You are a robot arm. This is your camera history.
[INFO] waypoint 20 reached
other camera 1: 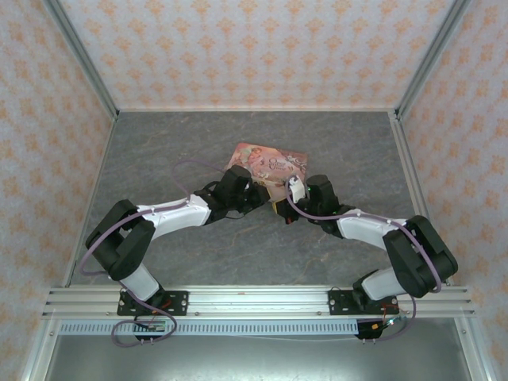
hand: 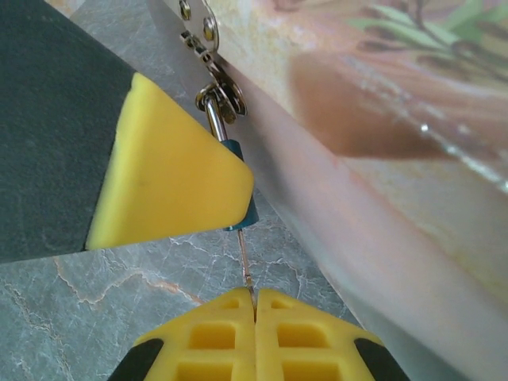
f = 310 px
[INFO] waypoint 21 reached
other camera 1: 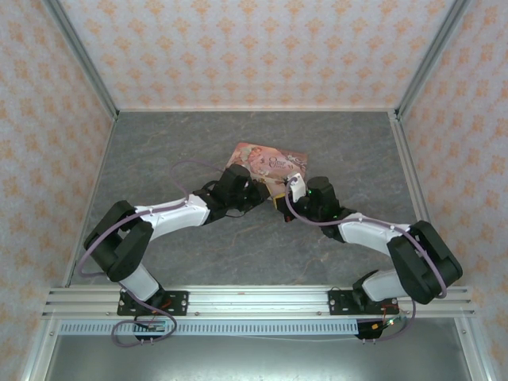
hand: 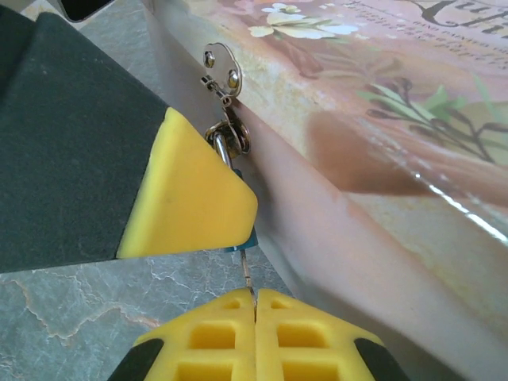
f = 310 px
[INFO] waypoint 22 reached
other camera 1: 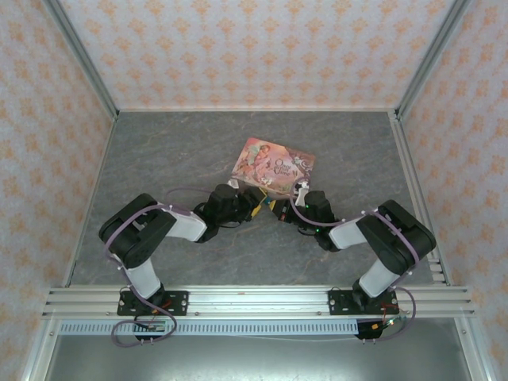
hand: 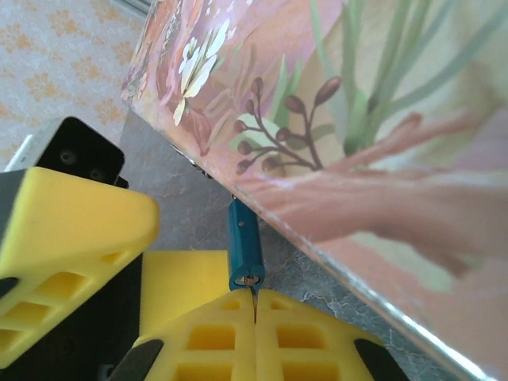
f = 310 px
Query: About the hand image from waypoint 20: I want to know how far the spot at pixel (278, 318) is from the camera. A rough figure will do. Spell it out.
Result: seven centimetres
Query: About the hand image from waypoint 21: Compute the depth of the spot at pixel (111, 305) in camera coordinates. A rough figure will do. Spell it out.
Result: twenty-two centimetres
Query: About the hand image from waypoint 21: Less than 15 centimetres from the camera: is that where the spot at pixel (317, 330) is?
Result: yes
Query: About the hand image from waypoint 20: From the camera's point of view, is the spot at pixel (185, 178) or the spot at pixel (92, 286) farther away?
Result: the spot at pixel (92, 286)
